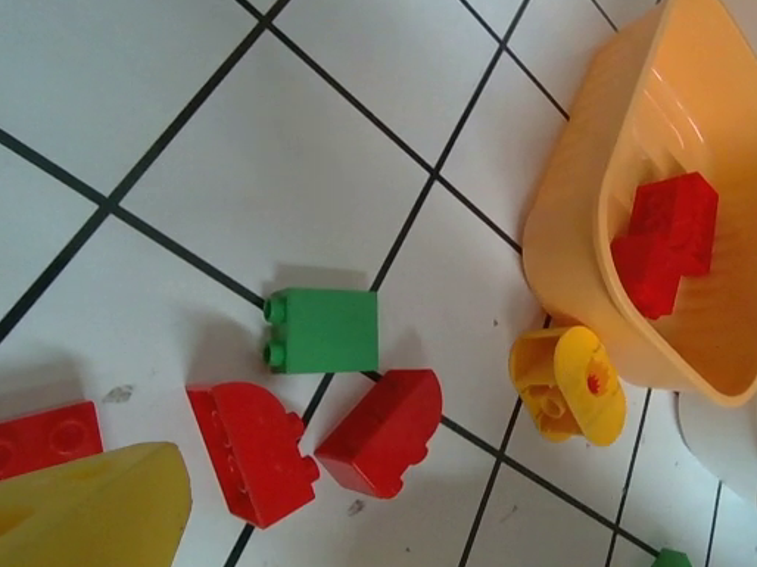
1. Depth estimate for the studded red lego located at 50,438, please.
6.3 inches
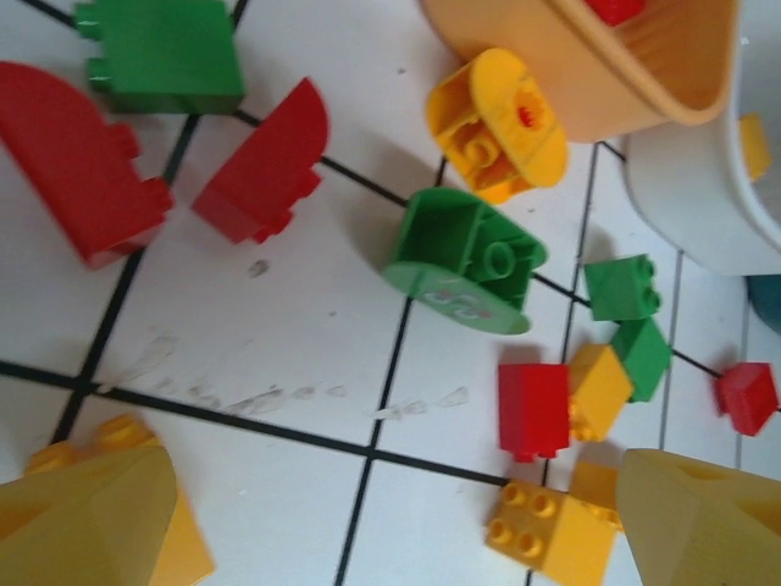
2. Depth estimate for the yellow lego located at 494,127, please.
7.5 inches
